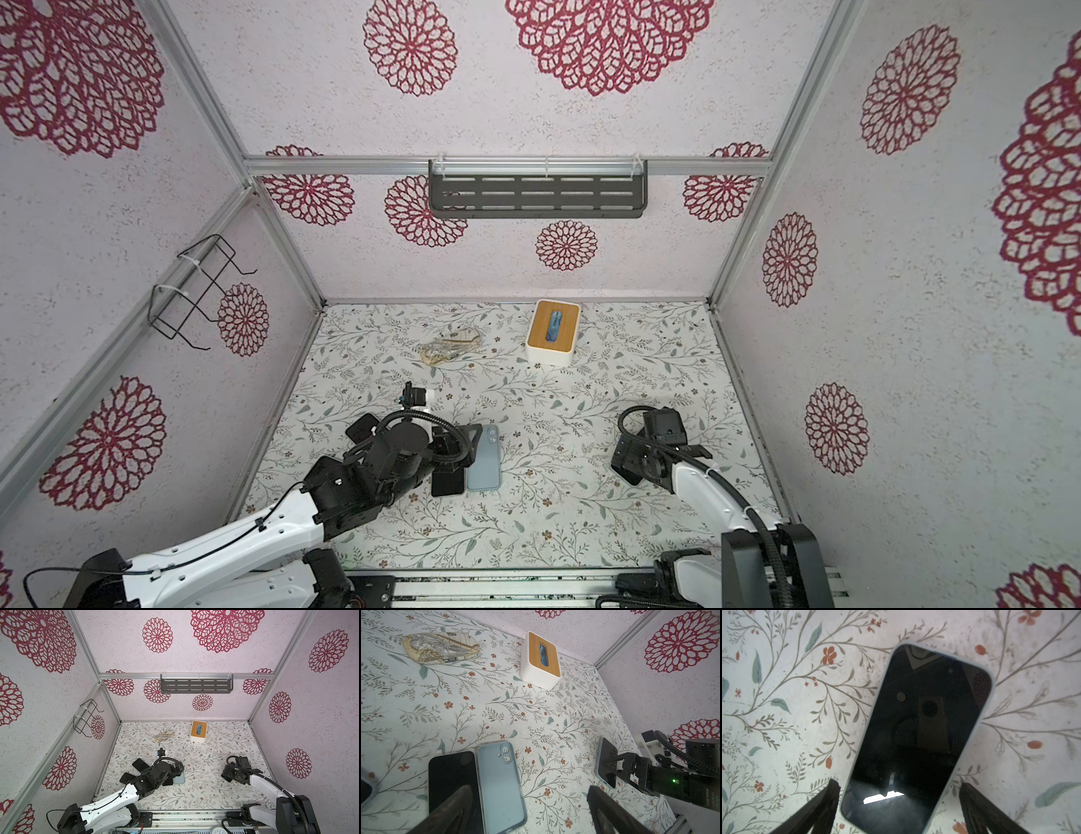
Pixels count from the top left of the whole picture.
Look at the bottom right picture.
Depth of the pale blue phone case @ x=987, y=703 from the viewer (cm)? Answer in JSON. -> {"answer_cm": 8}
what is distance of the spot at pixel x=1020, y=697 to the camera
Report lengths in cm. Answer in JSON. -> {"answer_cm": 8}
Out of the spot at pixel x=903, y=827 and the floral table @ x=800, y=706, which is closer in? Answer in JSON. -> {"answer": "spot at pixel x=903, y=827"}
